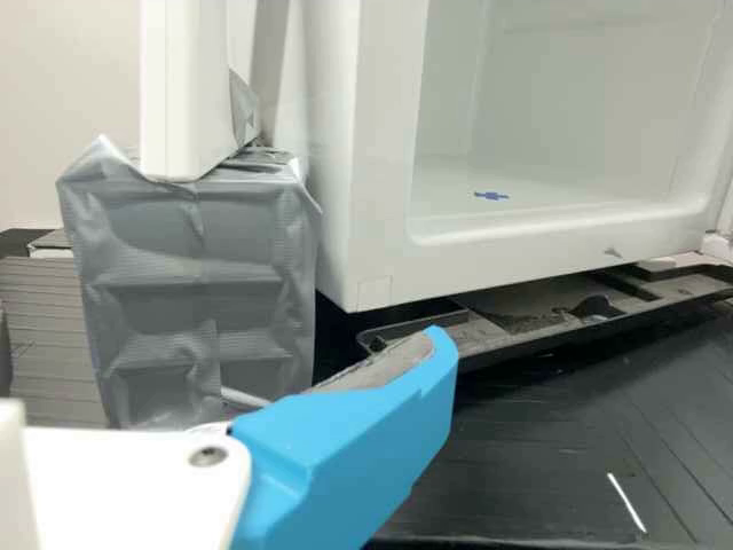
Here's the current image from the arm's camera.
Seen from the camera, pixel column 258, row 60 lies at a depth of 30.0 centimeters.
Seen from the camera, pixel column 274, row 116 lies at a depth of 28.9 centimeters.
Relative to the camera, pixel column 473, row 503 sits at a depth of 18.6 centimeters.
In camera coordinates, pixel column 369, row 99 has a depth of 21.7 centimeters.
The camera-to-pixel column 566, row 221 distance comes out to 31.4 centimeters.
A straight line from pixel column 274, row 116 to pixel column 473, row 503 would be 22.5 centimeters long.
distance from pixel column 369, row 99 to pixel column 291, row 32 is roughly 7.0 centimeters
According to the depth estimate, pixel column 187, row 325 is 20.2 centimeters from the camera.
